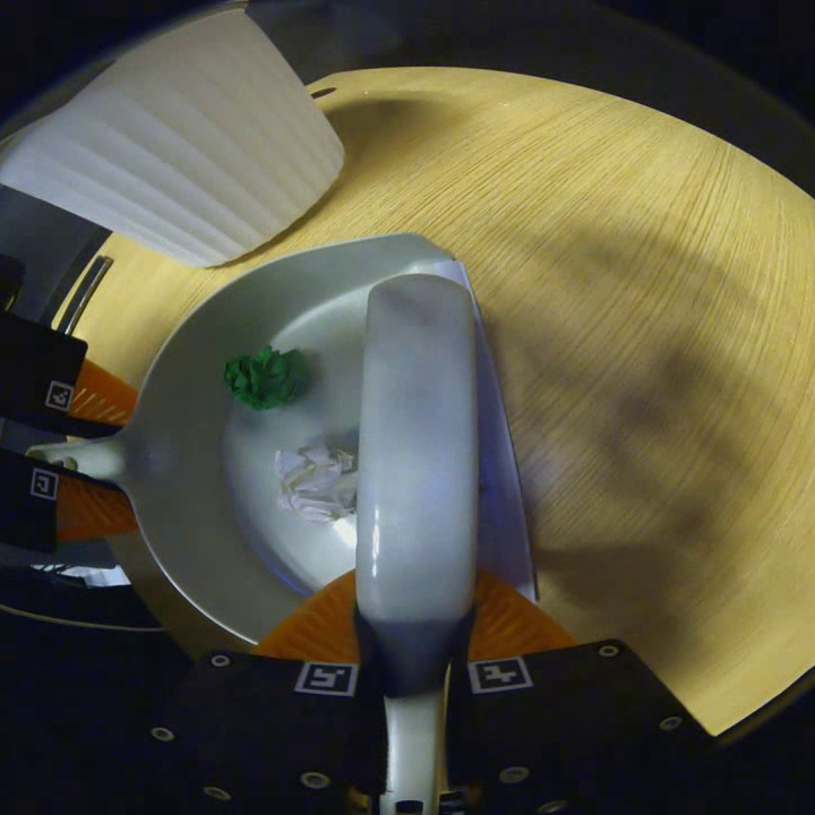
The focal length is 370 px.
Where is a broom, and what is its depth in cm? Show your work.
Position in the image: (415, 443)
Opposite edges: (357, 543), (477, 545)
Size in the image = √((477 − 357)² + (545 − 543)²) = 120 px
Real size ≈ 3.4 cm
Depth = focal length × real size ÷ size in the image = 370 × 3.4 ÷ 120 = 10.5 cm
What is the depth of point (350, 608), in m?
0.103
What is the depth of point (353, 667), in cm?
7.1
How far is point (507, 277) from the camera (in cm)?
18.5
